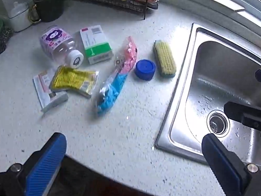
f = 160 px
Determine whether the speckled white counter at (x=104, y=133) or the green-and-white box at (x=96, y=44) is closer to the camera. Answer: the speckled white counter
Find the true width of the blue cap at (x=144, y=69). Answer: about 0.043 meters
